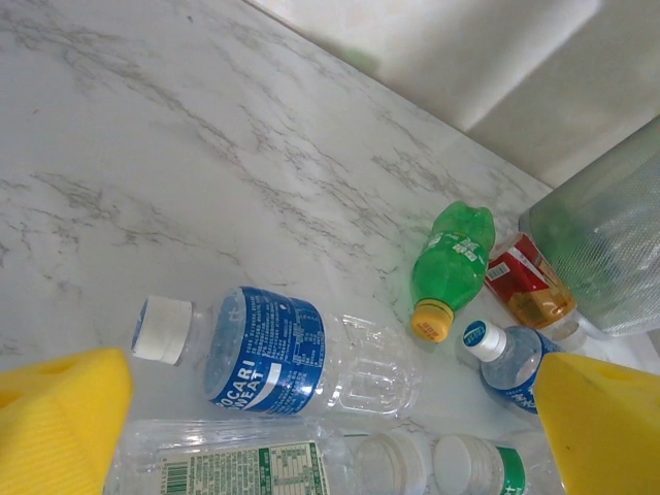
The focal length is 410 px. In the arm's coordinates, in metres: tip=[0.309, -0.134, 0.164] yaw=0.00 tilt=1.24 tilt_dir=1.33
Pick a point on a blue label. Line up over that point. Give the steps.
Blue label: pixel (278, 368)
Going straight down, the gripper lands at: (197, 440)
Error right in the picture ≈ 0.032 m
Error up in the picture ≈ 0.036 m
Picture right, in the arm's axes = (cos(yaw), sin(yaw)) = (cos(0.00), sin(0.00)) = (1.000, 0.000)
Picture up, in the arm's axes = (-sin(yaw), cos(yaw)) = (0.000, 1.000)
Move = error right · picture right + error up · picture up = 0.032 · (1.000, 0.000) + 0.036 · (0.000, 1.000) = (0.032, 0.036) m
Target = tip + move = (0.309, -0.134) + (0.032, 0.036) = (0.341, -0.098) m
Length of the move = √(0.032² + 0.036²) = 0.048 m
Already lined up (within 0.02 m)? 0.048 ≥ 0.02, so no
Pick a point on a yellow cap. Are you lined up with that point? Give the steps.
Yellow cap: pixel (431, 319)
Going straight down, the gripper lands at: (197, 440)
Error right in the picture ≈ 0.167 m
Error up in the picture ≈ 0.109 m
Picture right, in the arm's axes = (cos(yaw), sin(yaw)) = (cos(0.00), sin(0.00)) = (1.000, 0.000)
Picture up, in the arm's axes = (-sin(yaw), cos(yaw)) = (0.000, 1.000)
Move = error right · picture right + error up · picture up = 0.167 · (1.000, 0.000) + 0.109 · (0.000, 1.000) = (0.167, 0.109) m
Target = tip + move = (0.309, -0.134) + (0.167, 0.109) = (0.476, -0.025) m
Length of the move = √(0.167² + 0.109²) = 0.199 m
Lined up (within 0.02 m)? 0.199 ≥ 0.02, so no
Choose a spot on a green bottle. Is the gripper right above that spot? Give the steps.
Green bottle: pixel (452, 262)
Going straight down, the gripper lands at: (197, 440)
Error right in the picture ≈ 0.185 m
Error up in the picture ≈ 0.160 m
Picture right, in the arm's axes = (cos(yaw), sin(yaw)) = (cos(0.00), sin(0.00)) = (1.000, 0.000)
Picture up, in the arm's axes = (-sin(yaw), cos(yaw)) = (0.000, 1.000)
Move = error right · picture right + error up · picture up = 0.185 · (1.000, 0.000) + 0.160 · (0.000, 1.000) = (0.185, 0.160) m
Target = tip + move = (0.309, -0.134) + (0.185, 0.160) = (0.494, 0.026) m
Length of the move = √(0.185² + 0.160²) = 0.245 m
Lined up (within 0.02 m)? 0.245 ≥ 0.02, so no
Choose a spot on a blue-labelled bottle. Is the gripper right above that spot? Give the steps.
Blue-labelled bottle: pixel (509, 353)
Going straight down, the gripper lands at: (197, 440)
Error right in the picture ≈ 0.248 m
Error up in the picture ≈ 0.098 m
Picture right, in the arm's axes = (cos(yaw), sin(yaw)) = (cos(0.00), sin(0.00)) = (1.000, 0.000)
Picture up, in the arm's axes = (-sin(yaw), cos(yaw)) = (0.000, 1.000)
Move = error right · picture right + error up · picture up = 0.248 · (1.000, 0.000) + 0.098 · (0.000, 1.000) = (0.248, 0.098) m
Target = tip + move = (0.309, -0.134) + (0.248, 0.098) = (0.557, -0.036) m
Length of the move = √(0.248² + 0.098²) = 0.267 m
Lined up (within 0.02 m)? 0.267 ≥ 0.02, so no
